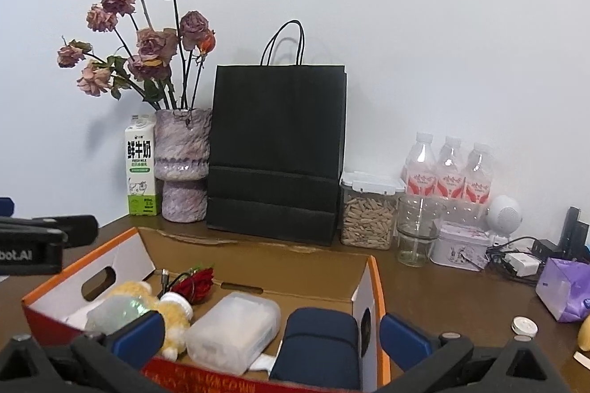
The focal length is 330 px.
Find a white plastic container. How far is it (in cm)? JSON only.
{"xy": [232, 335], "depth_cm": 29.1}
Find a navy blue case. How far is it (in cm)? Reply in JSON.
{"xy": [320, 341], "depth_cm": 27.4}
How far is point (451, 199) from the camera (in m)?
0.57
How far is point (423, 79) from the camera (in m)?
0.56
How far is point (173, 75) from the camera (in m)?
0.61
